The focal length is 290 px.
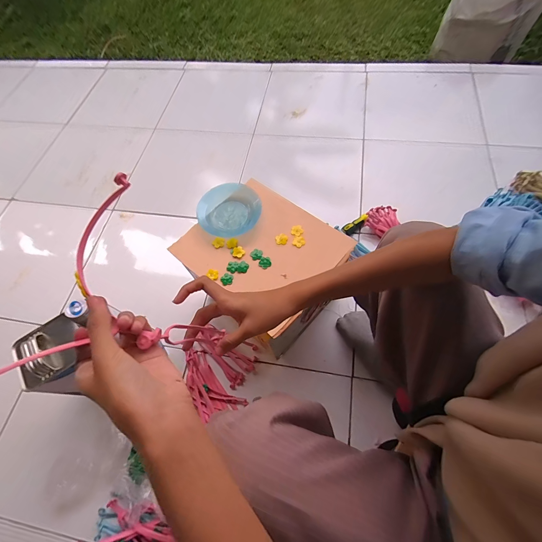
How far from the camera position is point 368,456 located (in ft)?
1.190

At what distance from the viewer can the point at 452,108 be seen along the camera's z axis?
1.151 meters

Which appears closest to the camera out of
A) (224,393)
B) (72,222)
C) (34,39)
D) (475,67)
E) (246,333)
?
(246,333)

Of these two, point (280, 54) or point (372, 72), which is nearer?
point (372, 72)

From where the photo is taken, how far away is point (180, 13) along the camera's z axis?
1.784m

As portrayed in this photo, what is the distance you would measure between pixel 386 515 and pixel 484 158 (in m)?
1.023

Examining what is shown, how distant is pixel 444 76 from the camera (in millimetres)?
1062

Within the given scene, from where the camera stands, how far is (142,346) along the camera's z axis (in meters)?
0.248

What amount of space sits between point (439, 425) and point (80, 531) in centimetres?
71.6

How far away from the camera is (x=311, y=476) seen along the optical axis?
0.282 metres

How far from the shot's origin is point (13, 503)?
601mm

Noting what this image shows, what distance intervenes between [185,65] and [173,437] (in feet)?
4.889

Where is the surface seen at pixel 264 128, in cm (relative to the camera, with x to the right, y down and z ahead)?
(-3.3, -78.7, 158.2)

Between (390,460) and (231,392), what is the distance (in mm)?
376

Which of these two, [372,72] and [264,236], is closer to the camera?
[264,236]

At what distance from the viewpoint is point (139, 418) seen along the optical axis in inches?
7.46

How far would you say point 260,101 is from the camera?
1378mm

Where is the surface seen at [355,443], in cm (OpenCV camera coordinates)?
(17.7, 36.1, 60.3)

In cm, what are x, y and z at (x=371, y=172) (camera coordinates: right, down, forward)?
(36.8, -35.7, 104.7)

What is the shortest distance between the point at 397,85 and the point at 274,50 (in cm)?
90.4

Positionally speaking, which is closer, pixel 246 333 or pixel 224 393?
pixel 246 333

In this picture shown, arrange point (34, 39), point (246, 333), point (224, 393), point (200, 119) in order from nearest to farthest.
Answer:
point (246, 333) < point (224, 393) < point (200, 119) < point (34, 39)

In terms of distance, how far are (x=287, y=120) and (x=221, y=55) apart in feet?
1.998
